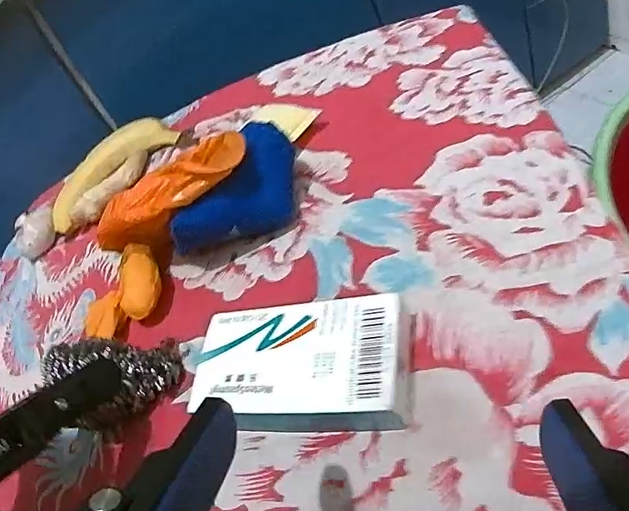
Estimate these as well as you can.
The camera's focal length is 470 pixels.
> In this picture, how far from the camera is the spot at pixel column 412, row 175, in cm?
24.7 centimetres
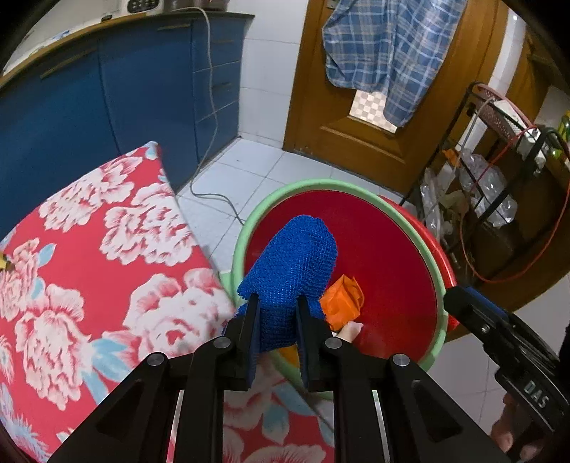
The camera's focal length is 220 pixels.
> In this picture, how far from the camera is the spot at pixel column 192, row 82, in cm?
63.9 centimetres
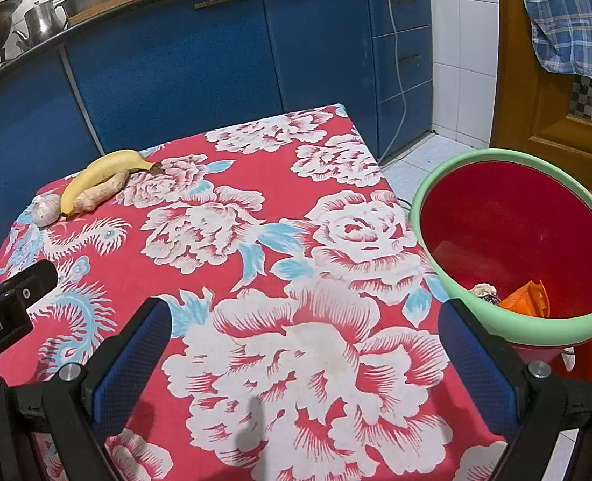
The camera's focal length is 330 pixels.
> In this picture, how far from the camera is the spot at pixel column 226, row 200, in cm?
33.7 centimetres
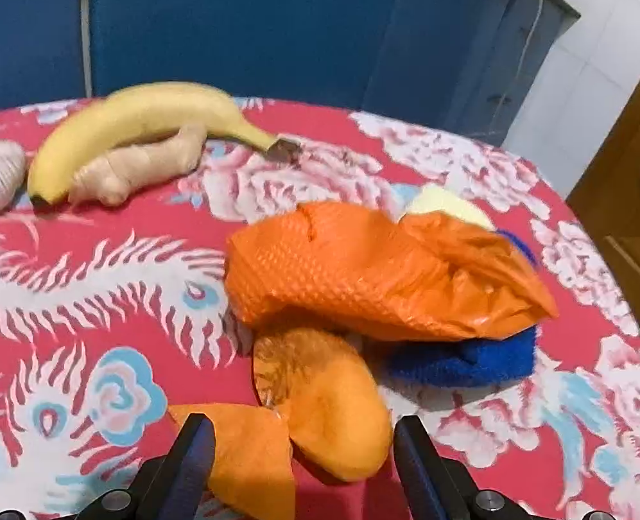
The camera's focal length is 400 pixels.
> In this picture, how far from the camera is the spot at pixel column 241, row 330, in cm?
15.6 centimetres
